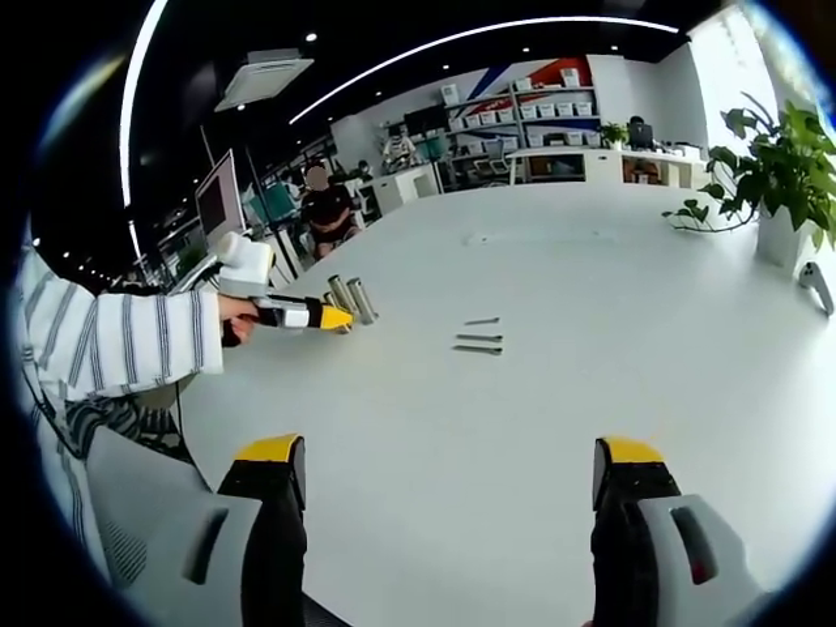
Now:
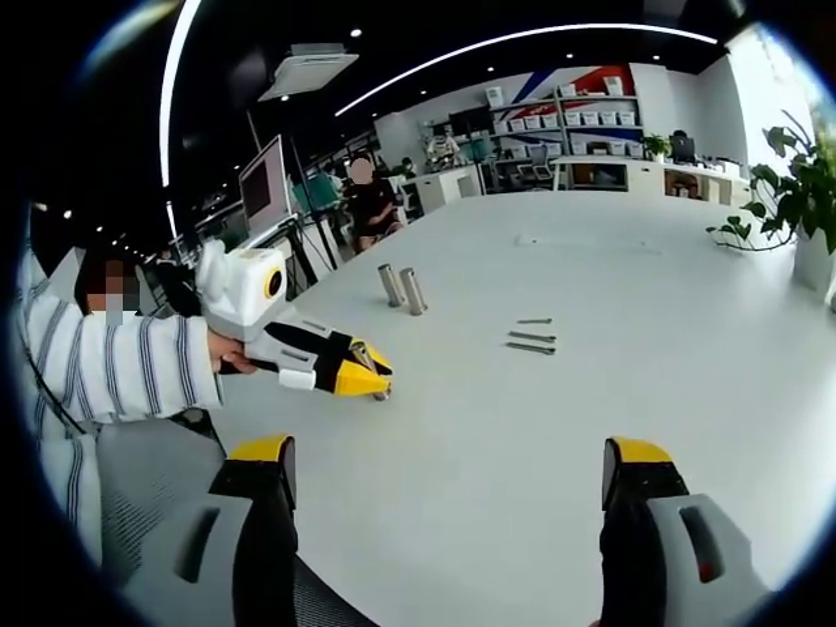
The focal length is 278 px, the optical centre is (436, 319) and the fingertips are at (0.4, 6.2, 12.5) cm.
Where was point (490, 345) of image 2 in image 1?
[439, 349]
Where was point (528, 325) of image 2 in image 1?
[476, 325]
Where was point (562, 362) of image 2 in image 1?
[508, 362]
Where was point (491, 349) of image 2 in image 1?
[440, 353]
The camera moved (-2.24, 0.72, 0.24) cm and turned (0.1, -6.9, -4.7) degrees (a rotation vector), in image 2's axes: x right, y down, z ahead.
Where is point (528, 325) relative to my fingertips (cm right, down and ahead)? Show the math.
In image 1: (476, 325)
Lens distortion: too large to triangulate
Depth by eye: about 30.4 cm
Right of the camera: about 10.5 cm
Down from the camera: about 0.6 cm
From the fingertips = (right, down, depth) - fingertips = (10.5, 0.6, 30.4) - (0.4, 6.2, 12.5) = (10.1, -5.6, 17.9) cm
If I closed now, would that point be between the fingertips? no
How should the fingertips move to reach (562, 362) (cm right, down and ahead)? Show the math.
In image 1: (508, 362)
Lens distortion: too large to triangulate
Depth by eye: about 24.3 cm
Right of the camera: about 12.0 cm
Down from the camera: about 4.1 cm
From the fingertips = (right, down, depth) - fingertips = (12.0, 4.1, 24.3) - (0.4, 6.2, 12.5) = (11.6, -2.1, 11.8) cm
If I closed now, would that point be between the fingertips? no
